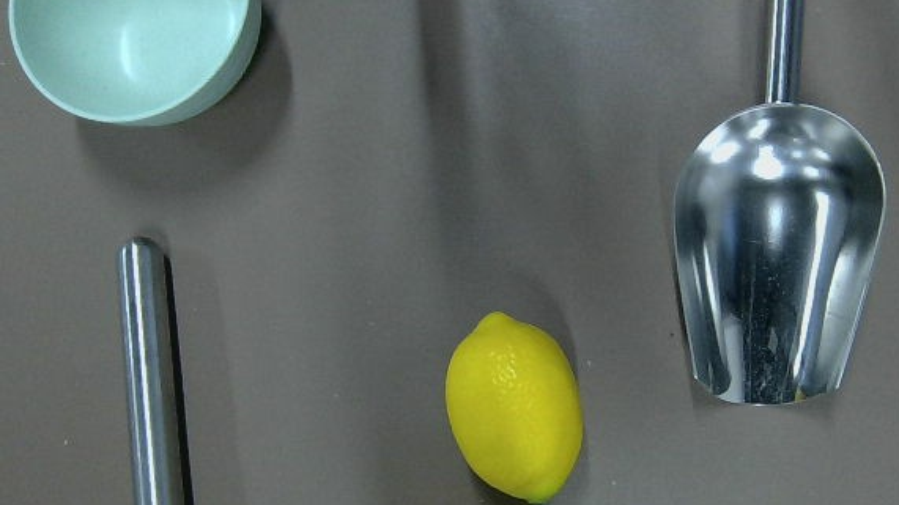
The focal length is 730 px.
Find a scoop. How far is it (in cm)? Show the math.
Location: (778, 213)
Edges: (688, 161), (877, 161)
Apparent size = 877 - 688 = 189 px
Actual size ≈ 8.5 cm
Distance from the camera = focal length · actual size / apparent size = 730 · 8.5 / 189 = 32.8 cm
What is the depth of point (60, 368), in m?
0.423
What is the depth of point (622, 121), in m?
0.395
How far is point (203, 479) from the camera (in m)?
0.408
